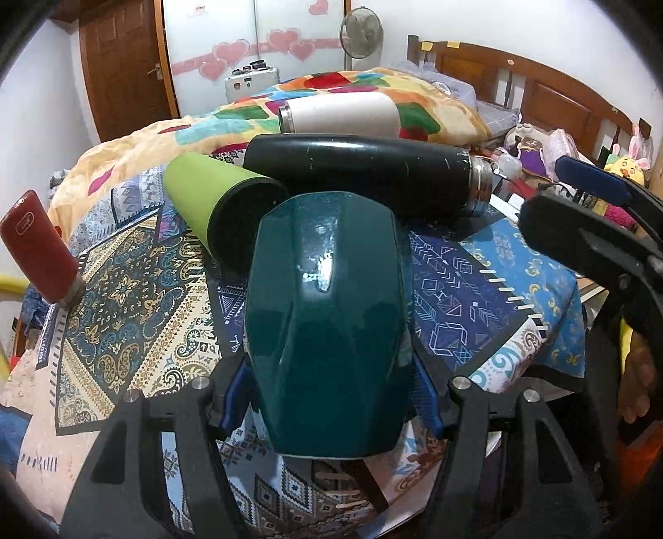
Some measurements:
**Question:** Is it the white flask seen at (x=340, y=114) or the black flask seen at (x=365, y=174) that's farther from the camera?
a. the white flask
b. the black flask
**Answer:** a

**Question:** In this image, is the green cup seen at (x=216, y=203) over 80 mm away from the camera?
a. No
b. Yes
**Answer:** b

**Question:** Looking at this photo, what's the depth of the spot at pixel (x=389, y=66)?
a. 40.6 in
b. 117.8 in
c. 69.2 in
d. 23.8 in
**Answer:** a

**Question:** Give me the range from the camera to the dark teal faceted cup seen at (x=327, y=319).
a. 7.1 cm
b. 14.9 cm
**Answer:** a

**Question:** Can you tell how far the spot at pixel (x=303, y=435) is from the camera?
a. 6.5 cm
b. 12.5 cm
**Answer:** a

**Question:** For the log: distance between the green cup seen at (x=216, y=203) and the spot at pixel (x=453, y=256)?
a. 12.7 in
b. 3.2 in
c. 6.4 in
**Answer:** c

